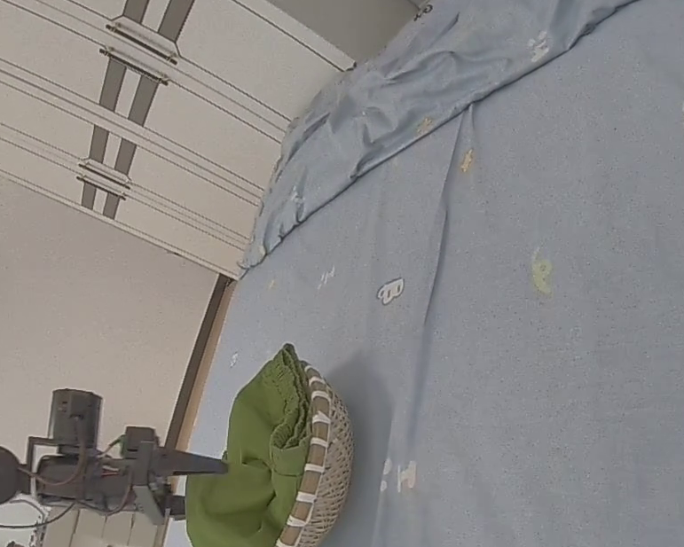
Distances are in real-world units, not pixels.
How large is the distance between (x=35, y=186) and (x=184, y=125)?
3.639ft

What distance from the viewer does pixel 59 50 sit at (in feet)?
4.674

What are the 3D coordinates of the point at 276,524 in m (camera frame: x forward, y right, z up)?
(0.451, -0.078, -0.267)

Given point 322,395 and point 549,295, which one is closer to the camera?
point 549,295

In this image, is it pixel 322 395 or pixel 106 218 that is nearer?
pixel 322 395

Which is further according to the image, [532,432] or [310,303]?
[310,303]

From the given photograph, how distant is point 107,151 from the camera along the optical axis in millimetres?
1849

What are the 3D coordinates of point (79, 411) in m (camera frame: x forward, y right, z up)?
(0.450, -0.286, -0.135)

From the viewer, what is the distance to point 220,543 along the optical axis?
0.431 m

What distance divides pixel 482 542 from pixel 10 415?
10.674 ft

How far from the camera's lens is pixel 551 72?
20.50 inches

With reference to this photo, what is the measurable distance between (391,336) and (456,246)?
128mm

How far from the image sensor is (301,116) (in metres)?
1.363

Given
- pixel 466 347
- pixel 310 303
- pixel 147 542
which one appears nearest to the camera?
pixel 466 347

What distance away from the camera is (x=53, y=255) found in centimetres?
297.3

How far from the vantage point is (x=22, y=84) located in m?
1.572

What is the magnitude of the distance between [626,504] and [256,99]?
151.0 centimetres

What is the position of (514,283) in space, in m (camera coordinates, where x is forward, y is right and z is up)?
(0.408, 0.157, -0.005)

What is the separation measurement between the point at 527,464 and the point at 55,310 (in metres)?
3.318

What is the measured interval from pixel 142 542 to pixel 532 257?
335.4cm

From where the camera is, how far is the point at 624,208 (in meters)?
0.338

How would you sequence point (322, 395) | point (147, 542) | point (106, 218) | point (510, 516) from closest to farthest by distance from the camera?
point (510, 516)
point (322, 395)
point (106, 218)
point (147, 542)

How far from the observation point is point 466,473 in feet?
1.127
